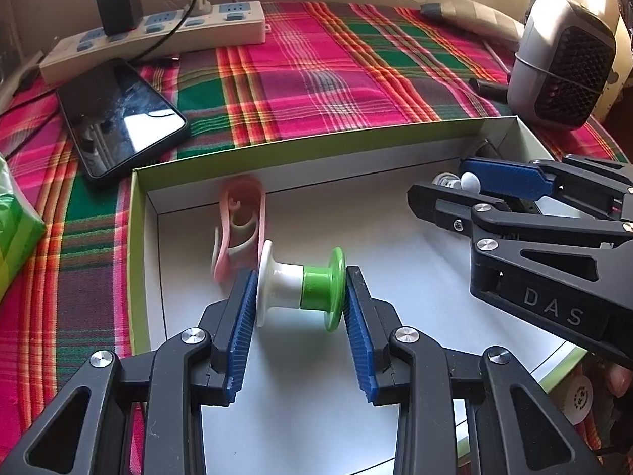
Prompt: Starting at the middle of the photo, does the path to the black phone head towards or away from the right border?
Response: away from

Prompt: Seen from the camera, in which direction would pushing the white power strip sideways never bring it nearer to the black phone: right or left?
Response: right

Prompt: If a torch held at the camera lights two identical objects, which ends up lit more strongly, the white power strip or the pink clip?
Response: the pink clip

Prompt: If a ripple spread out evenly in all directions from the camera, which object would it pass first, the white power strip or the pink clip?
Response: the pink clip

